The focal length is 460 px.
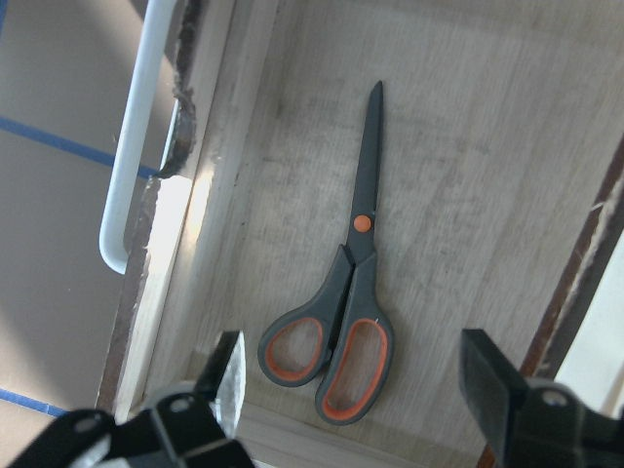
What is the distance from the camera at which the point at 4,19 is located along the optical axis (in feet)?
1.189

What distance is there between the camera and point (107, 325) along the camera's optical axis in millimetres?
401

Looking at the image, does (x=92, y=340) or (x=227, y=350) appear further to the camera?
(x=92, y=340)

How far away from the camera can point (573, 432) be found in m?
0.090

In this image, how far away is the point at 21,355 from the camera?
0.408 meters

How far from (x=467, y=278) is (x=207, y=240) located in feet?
0.489

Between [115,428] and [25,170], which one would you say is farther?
[25,170]

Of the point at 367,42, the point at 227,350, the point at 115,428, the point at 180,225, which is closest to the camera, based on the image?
the point at 115,428

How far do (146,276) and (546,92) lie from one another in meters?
0.228

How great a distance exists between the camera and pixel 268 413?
0.286 meters

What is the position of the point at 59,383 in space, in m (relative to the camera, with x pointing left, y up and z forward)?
(0.236, -0.137, 0.411)

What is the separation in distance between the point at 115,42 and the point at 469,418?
1.236ft

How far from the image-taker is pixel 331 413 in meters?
0.276

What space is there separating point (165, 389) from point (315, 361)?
176 millimetres

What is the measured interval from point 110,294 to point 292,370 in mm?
204

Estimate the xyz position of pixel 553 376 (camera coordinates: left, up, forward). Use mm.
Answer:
(-93, -57, 180)

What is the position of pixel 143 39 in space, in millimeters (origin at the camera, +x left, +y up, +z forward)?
(90, 99, 233)

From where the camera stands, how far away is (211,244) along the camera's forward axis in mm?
262

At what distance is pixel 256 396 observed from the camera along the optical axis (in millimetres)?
288

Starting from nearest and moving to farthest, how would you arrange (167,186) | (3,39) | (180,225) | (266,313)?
1. (167,186)
2. (180,225)
3. (266,313)
4. (3,39)

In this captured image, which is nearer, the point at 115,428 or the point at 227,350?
the point at 115,428

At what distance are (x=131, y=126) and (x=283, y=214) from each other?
0.313 feet

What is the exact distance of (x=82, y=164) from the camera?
380 mm
